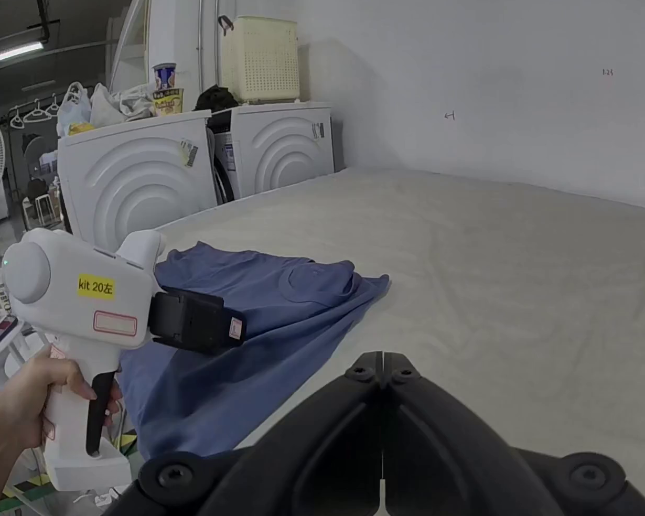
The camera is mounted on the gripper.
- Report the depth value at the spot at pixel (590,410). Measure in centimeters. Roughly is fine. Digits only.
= 17
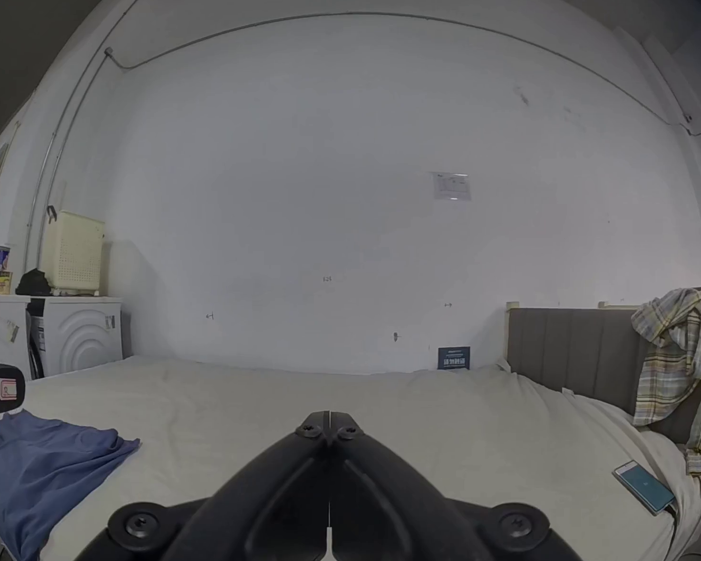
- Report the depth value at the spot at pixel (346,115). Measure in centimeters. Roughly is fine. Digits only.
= 141
